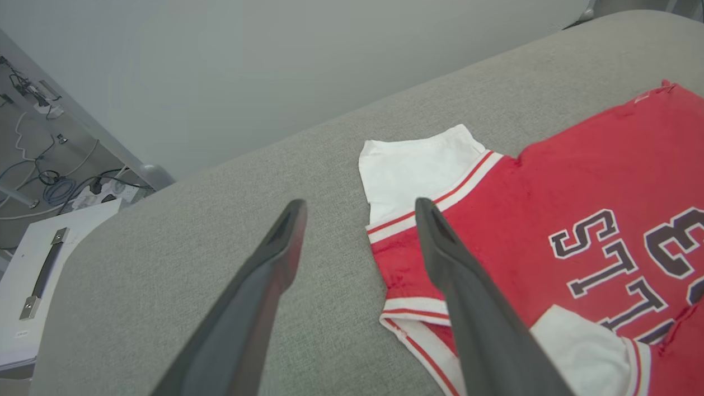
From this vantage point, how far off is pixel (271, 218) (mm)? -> The camera is 291 millimeters from pixel (271, 218).
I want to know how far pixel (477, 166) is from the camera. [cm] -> Approximately 28.0 centimeters.
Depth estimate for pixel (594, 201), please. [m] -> Its depth is about 0.247 meters.
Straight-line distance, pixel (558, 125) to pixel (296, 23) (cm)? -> Approximately 43.2 centimeters.
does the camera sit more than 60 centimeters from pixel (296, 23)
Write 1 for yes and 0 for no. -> 0
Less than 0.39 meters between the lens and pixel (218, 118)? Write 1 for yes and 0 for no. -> 0
